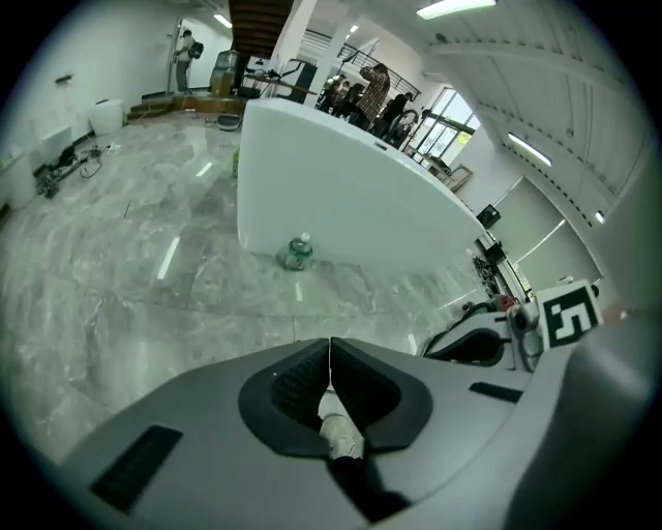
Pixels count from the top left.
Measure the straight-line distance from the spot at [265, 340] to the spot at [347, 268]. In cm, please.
53.9 centimeters

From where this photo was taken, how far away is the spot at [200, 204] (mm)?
Depth: 711 millimeters.

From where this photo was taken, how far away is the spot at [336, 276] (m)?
Estimated at 0.798 meters.

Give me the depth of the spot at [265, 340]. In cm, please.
It's 50.5 centimeters away.

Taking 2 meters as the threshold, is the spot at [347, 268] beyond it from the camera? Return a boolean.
False

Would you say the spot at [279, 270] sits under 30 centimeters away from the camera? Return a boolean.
False

